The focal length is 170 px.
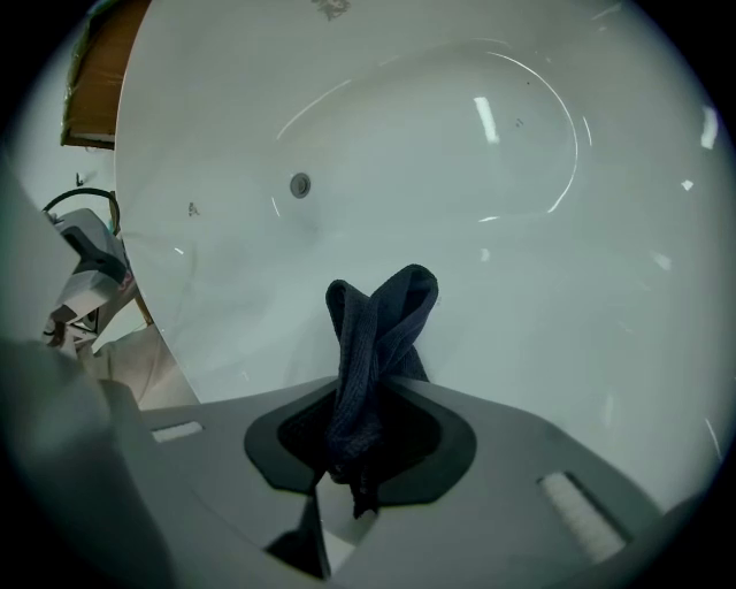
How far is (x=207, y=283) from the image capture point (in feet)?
1.132

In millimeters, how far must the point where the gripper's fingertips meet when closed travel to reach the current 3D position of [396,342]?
34

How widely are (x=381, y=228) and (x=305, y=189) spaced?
253 mm

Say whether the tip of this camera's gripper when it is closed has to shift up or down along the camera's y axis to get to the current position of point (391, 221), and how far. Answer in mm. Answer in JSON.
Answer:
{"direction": "up", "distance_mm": 211}

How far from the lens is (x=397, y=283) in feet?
0.396

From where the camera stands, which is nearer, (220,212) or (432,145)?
(432,145)

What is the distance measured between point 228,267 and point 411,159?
1.636 ft

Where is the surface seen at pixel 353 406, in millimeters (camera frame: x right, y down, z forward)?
(-7, 60, 83)

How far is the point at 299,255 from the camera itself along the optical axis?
44.7cm

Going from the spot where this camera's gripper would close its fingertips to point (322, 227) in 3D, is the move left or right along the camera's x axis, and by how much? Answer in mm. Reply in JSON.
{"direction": "left", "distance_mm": 110}

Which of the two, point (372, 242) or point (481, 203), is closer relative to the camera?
point (481, 203)

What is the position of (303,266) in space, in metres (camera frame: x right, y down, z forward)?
(-0.164, -0.071, 0.435)

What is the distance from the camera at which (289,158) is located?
0.383 metres

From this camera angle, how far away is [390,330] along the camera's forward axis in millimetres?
111

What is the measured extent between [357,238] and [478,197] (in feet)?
0.901

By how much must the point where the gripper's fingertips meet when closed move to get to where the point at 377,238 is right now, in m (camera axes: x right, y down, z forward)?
(0.033, -0.176, 0.273)

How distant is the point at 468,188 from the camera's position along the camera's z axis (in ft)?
0.901

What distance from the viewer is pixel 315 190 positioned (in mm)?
416

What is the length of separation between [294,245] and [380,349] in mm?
438

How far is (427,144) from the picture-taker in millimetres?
275

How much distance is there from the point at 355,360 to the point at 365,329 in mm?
20

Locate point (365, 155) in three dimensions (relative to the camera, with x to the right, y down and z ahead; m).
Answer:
(-0.002, -0.312, 0.334)

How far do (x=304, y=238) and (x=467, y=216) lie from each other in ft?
1.327

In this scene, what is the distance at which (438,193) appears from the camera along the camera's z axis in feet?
0.996

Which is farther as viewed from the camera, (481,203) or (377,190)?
(377,190)
